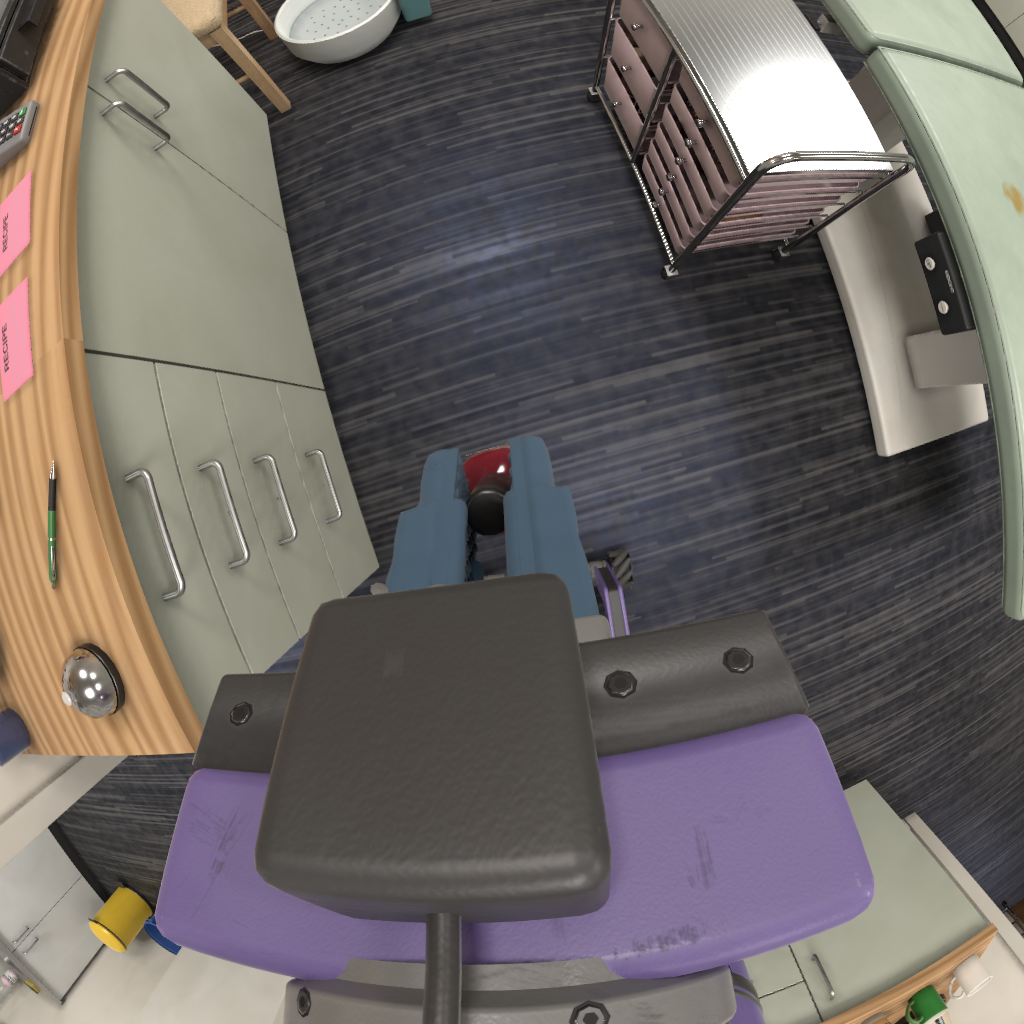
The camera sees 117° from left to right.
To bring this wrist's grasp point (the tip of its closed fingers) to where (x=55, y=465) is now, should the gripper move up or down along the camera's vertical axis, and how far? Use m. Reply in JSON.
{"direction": "up", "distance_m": 0.038}

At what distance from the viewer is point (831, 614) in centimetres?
125.8

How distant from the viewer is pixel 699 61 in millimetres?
561

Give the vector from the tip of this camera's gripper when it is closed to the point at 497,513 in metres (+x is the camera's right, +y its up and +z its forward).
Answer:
(0.002, -0.010, -0.024)

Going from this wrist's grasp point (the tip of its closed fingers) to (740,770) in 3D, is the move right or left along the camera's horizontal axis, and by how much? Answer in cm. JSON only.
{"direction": "right", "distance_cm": 3.4}

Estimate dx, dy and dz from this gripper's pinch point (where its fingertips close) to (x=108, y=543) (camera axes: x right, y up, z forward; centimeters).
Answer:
(-38.8, -4.1, 22.0)

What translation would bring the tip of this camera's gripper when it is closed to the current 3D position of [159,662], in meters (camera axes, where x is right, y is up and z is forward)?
(-0.350, -0.162, 0.246)

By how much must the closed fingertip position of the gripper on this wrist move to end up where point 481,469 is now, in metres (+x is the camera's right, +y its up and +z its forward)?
(-0.004, 0.004, 0.011)

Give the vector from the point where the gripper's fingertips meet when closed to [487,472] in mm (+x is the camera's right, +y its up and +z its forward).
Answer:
(-2, 3, 10)

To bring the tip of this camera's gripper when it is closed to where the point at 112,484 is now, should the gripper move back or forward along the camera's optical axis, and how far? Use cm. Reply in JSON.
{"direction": "forward", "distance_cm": 26.1}

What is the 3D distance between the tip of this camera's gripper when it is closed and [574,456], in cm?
108.0

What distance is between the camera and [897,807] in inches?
54.16

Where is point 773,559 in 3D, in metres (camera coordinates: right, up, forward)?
(0.715, -0.130, 1.239)

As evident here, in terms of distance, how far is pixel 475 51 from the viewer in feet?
3.407

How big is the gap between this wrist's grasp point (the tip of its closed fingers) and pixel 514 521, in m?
0.043

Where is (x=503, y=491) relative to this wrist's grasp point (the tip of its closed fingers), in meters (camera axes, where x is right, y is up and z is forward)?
(0.004, -0.004, -0.023)

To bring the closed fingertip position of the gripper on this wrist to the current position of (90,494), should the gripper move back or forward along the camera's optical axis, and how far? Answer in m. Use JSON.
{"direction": "forward", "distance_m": 0.209}

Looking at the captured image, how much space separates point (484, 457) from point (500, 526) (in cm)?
4.4
